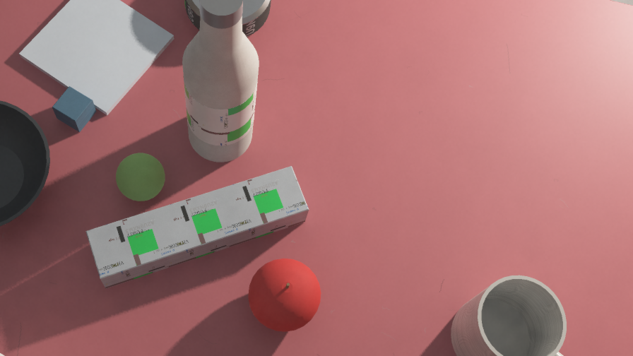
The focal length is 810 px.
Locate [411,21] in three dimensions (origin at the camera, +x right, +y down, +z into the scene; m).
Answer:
(0.098, -0.161, 0.837)

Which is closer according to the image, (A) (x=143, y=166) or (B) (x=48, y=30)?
(A) (x=143, y=166)

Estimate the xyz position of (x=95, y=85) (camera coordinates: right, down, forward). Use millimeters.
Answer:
(-207, -87, 765)

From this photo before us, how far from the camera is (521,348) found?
72.5cm

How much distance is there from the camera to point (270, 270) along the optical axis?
0.677 metres

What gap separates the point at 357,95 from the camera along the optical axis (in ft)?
2.626

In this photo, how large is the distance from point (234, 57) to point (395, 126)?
0.236 m

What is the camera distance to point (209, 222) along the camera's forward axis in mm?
700

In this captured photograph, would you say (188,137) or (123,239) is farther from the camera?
(188,137)

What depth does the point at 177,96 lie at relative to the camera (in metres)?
0.778

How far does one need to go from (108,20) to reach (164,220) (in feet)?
0.734

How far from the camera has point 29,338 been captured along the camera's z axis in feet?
2.248

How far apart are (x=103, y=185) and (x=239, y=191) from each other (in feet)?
0.421

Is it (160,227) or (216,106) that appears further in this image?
(160,227)

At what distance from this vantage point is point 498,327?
730 millimetres

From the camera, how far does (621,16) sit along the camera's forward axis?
86.9 centimetres

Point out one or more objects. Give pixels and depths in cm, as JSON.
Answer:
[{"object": "bottle", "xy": [220, 82], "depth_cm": 62.0}, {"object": "ball", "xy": [140, 176], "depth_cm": 70.2}, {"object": "block", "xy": [74, 109], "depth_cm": 73.5}, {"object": "box", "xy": [197, 227], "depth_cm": 69.7}]

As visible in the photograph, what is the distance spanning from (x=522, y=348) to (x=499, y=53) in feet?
0.987
